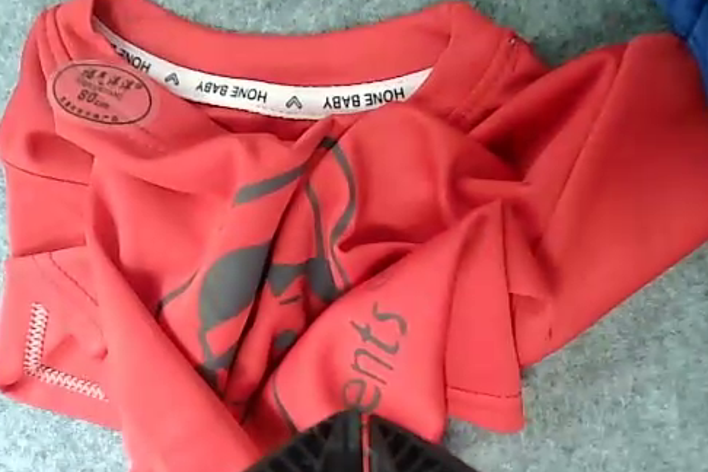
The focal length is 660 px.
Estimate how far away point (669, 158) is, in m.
0.182
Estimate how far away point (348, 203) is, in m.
0.196
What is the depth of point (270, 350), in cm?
21.5
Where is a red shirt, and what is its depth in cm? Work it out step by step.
Pixel: (299, 258)
Edges: (2, 312), (699, 77)
Size in pixels = √((699 - 2)² + (312 - 77)²) = 736 px
True size ≈ 24.6 cm
Distance from the camera = focal length · true size / size in pixels = 660 · 24.6 / 736 = 22.1 cm
